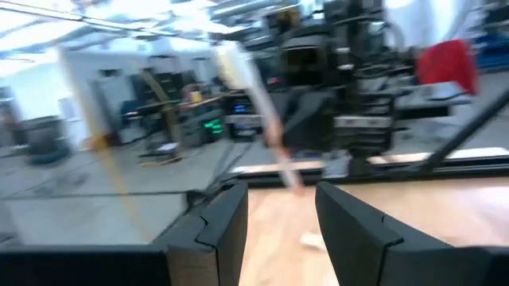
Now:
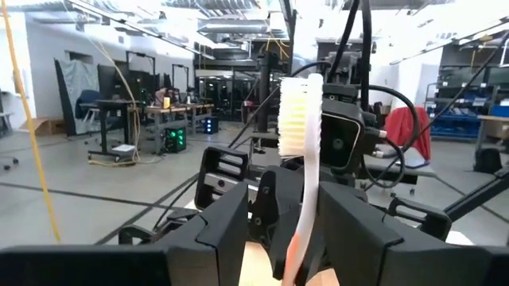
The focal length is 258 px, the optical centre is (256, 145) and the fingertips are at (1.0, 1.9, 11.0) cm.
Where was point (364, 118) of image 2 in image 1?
[327, 44]
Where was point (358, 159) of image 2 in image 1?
[336, 77]
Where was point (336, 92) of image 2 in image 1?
[311, 32]
